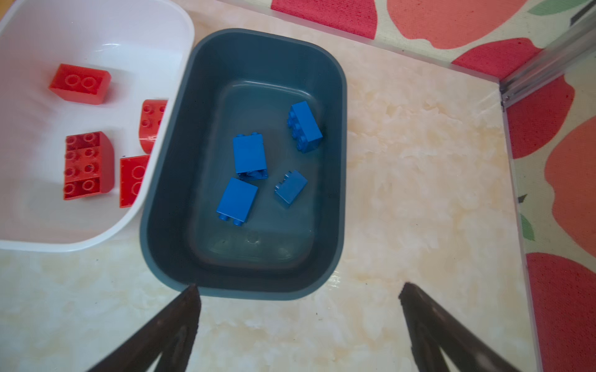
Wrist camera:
To sit at the horizontal centre of the frame, the white tub at (131, 37) should move right.
If the robot picked up the dark blue-grey tub at (253, 73), it would carry it to the white tub at (131, 37) by moving it to the left in the frame.
